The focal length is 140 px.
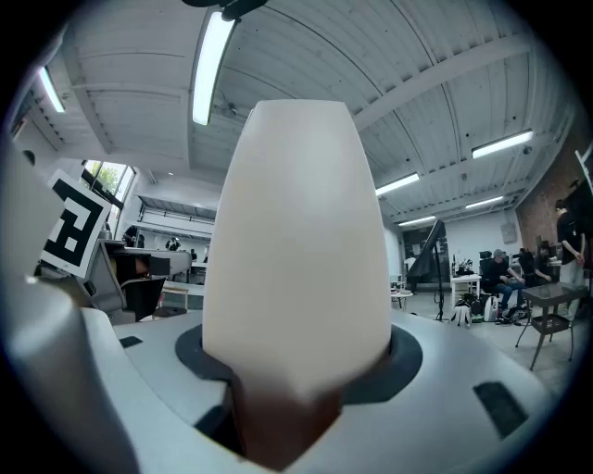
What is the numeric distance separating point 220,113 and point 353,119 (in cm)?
172.1

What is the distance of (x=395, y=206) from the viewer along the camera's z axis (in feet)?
12.037

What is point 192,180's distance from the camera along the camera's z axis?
2.493 m

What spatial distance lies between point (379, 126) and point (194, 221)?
19.467 feet

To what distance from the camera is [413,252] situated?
4239mm

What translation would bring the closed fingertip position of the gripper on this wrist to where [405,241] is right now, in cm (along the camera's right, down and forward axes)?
(419.6, 26.6, 445.5)

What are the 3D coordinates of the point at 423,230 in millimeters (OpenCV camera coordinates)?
(4567, -100, 3971)

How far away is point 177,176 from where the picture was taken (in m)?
2.364

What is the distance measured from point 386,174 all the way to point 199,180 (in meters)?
3.889

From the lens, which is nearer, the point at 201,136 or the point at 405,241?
the point at 201,136

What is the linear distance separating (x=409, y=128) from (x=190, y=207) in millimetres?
3445

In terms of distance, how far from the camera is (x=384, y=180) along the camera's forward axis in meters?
2.607

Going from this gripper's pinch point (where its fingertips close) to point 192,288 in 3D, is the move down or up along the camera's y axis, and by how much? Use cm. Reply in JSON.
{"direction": "down", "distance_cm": 72.9}

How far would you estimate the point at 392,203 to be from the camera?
3.476 meters

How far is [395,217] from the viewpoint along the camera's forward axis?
169.51 inches

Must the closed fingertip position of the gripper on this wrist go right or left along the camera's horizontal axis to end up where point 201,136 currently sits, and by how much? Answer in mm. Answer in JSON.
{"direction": "left", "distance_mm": 1473}

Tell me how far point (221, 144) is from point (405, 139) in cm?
287.8

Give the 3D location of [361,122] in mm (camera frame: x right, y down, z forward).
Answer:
(794, -1332, 1337)

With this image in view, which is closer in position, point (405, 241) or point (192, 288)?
point (192, 288)

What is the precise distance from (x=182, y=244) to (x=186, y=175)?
309.8 cm

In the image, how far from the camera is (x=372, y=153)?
1.965m

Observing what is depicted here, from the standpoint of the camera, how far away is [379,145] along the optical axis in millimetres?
1783

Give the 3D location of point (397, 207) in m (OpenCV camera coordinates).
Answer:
(3.136, -0.772, 3.719)
